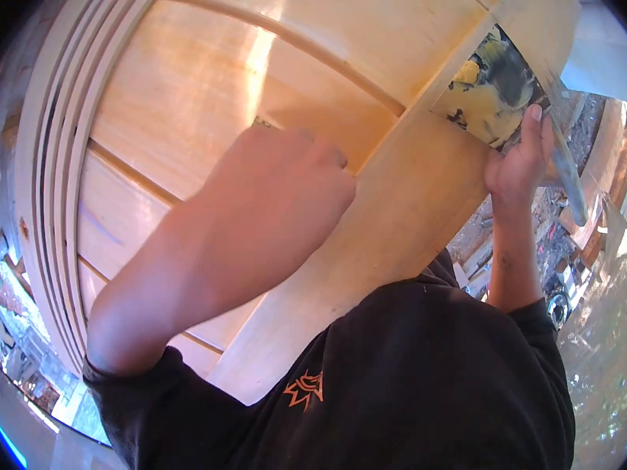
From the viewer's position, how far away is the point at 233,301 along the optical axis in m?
0.10

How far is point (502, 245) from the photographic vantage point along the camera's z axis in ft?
0.69

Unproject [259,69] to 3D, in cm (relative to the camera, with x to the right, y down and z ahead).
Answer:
(-5.3, -15.9, 18.8)

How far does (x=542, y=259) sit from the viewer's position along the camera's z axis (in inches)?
58.17

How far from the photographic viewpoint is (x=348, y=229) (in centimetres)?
24.7

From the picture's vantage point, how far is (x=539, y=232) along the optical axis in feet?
4.52

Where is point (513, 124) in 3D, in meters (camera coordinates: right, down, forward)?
(0.190, -0.110, 0.154)

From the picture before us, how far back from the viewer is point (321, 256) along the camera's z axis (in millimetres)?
261

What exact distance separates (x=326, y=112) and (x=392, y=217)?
0.13 metres

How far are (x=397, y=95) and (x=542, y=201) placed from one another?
6.897 feet

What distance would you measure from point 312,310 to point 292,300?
0.03 metres

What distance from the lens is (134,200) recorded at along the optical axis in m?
0.24

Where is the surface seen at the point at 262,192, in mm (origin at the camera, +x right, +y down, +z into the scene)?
(-23, -19, 107)

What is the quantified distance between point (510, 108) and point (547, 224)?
7.217ft

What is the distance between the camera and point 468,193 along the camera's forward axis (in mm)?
228

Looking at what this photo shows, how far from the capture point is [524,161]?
0.14 metres

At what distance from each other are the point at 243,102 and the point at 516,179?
10.51 inches

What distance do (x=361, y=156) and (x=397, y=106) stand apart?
65mm
